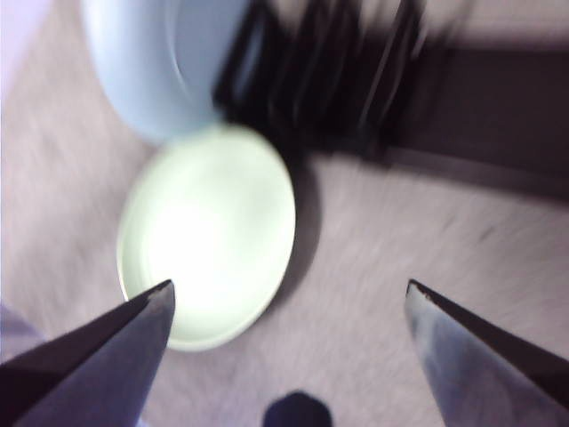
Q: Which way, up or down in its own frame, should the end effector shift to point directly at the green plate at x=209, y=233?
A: down
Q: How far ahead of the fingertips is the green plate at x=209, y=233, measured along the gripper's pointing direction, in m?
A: 0.239 m
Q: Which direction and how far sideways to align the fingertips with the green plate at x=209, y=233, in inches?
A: 3.1 in to the left
